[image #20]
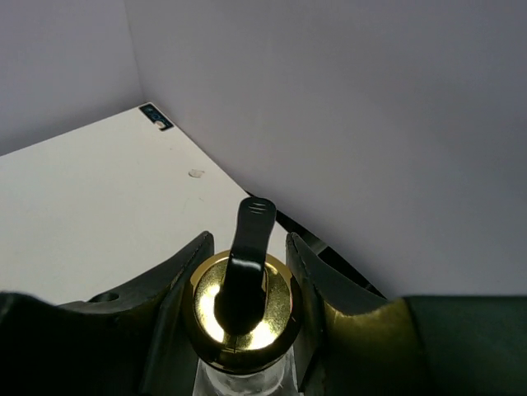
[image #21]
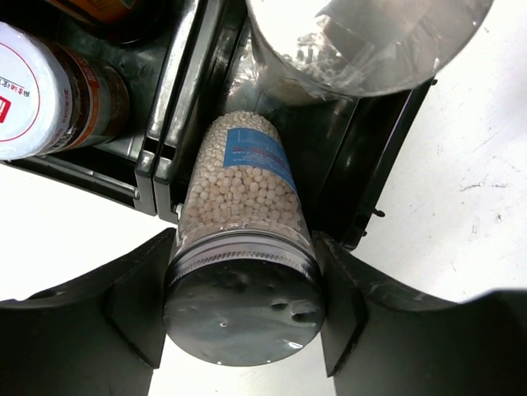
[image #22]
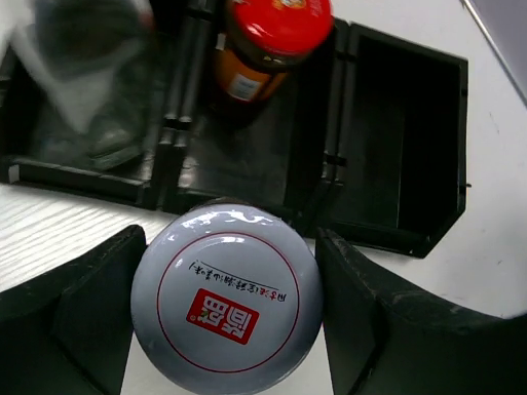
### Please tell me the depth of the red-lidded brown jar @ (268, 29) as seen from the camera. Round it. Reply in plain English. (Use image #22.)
About 24 cm from the camera.

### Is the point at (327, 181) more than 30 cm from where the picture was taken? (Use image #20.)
Yes.

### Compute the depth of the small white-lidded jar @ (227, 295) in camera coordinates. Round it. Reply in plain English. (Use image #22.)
Looks like 12 cm.

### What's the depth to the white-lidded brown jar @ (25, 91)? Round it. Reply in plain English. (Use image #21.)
16 cm, roughly.

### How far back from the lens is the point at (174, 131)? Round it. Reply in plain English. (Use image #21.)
I'd say 19 cm.

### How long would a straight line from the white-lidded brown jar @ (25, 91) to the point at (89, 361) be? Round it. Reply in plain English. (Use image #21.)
They're about 15 cm apart.

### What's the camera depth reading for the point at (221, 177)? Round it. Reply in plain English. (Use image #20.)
Maybe 68 cm.

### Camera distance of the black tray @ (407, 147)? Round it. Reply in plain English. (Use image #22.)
The depth is 41 cm.

